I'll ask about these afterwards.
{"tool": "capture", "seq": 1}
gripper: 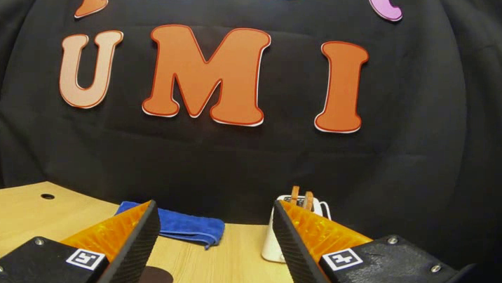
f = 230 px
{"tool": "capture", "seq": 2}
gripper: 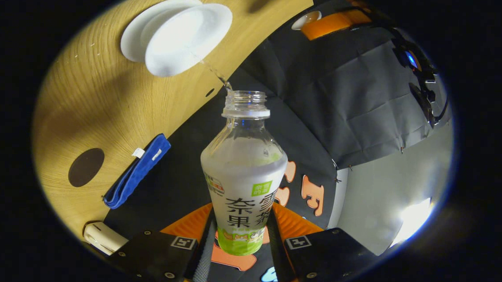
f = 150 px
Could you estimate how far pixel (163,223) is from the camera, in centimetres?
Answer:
Approx. 34.6 cm
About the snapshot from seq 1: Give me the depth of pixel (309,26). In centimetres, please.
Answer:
Approx. 55.6 cm
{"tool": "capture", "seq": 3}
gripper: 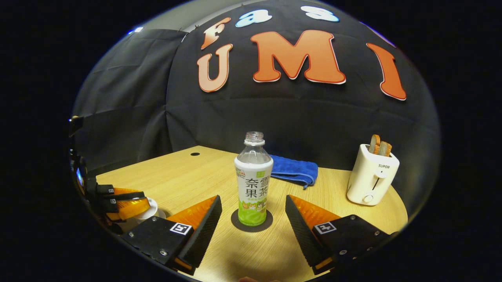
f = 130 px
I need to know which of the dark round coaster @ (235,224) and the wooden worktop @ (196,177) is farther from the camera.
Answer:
The wooden worktop
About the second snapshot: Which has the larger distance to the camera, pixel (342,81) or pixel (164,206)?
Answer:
Pixel (342,81)
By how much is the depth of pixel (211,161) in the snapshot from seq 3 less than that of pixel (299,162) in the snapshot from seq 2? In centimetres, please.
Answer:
28.9 cm
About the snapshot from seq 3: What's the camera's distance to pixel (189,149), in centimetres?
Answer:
Approx. 70.4 cm
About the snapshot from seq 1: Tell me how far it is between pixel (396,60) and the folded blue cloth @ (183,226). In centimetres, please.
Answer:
Approx. 84.5 cm
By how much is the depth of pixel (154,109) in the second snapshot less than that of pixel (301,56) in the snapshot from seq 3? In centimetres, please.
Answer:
4.5 cm
